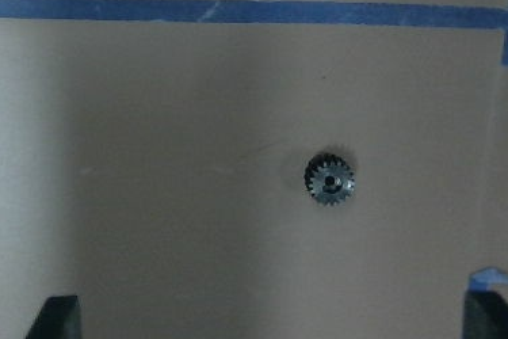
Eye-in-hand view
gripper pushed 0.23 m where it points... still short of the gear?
No
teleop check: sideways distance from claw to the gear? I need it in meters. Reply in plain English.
0.037 m right, approximately.
